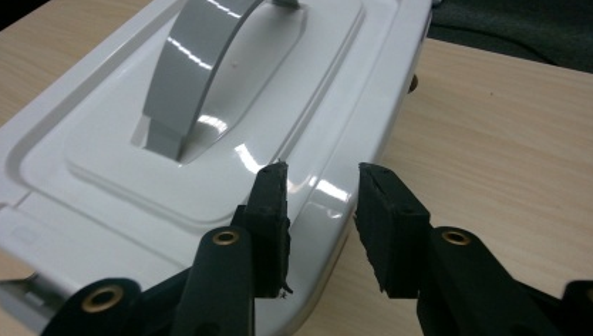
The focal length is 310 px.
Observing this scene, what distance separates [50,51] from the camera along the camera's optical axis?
40.9 cm

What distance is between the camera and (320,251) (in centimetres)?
10.6

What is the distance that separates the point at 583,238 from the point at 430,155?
0.123m

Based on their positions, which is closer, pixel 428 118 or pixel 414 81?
pixel 428 118

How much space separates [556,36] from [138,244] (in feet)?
5.722

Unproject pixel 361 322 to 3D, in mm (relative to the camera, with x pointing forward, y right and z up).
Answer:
(211, 45, -106)

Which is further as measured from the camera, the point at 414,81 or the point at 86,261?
the point at 414,81

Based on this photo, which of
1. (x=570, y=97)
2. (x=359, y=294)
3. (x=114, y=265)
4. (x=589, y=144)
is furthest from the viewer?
(x=570, y=97)

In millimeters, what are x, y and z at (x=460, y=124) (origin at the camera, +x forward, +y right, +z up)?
(295, 157, 42)

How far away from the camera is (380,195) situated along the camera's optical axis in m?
0.084

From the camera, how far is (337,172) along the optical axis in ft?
0.427

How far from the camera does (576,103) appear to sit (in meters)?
0.297

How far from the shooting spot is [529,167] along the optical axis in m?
0.264

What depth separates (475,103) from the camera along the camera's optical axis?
0.307m

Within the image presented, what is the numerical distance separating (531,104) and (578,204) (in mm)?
108

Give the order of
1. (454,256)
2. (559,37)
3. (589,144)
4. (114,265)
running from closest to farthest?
(454,256), (114,265), (589,144), (559,37)

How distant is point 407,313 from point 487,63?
0.282 m

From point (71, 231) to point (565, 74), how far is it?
1.436ft

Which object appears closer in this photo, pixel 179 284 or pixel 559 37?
pixel 179 284

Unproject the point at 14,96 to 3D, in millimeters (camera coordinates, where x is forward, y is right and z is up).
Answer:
(365, -335, 86)

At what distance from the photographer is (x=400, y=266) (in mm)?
76

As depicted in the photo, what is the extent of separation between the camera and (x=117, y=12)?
1.480 ft

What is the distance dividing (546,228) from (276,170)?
24.7cm
